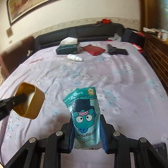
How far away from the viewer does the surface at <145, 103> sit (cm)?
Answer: That's 20.8 cm.
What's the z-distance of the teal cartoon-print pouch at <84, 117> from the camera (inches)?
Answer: Depth: 3.7 in.
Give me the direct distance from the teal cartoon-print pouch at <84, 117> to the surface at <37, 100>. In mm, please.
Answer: Just about 96 mm.
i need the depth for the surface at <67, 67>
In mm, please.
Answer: Close to 413 mm.
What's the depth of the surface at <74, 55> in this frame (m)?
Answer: Somewhere near 0.447 m.
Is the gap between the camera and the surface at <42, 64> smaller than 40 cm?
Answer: no
